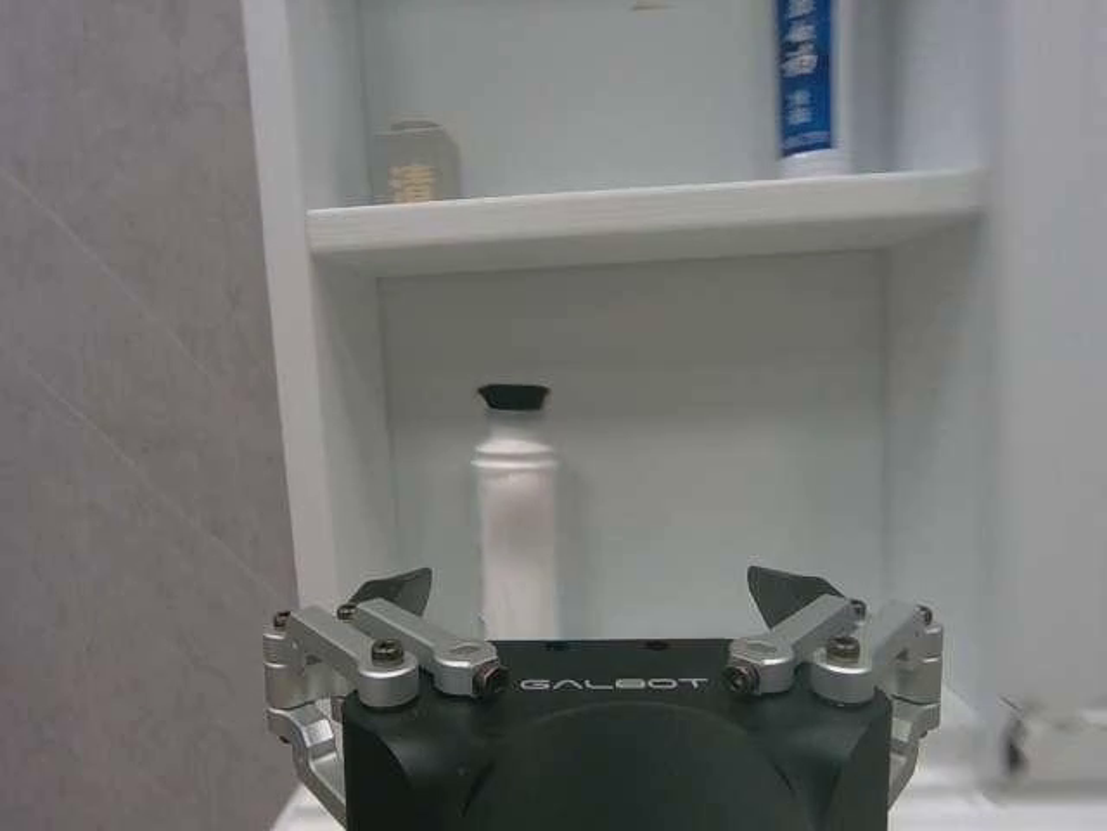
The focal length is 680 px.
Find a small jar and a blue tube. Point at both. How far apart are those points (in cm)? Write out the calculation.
Small jar: at (417, 160), depth ≈ 31.0 cm
Blue tube: at (808, 89), depth ≈ 32.3 cm
Offset in the image plane ≈ 18.8 cm
Depth offset = 32.3 - 31.0 = 1.3 cm
Total distance = √(offset in the image plane² + depth offset²) = √(18.8² + 1.3²) = 18.8 cm
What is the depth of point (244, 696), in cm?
40.4
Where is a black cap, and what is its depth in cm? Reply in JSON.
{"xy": [514, 397], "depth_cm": 30.5}
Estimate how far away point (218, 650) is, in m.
0.402
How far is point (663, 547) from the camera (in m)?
0.379
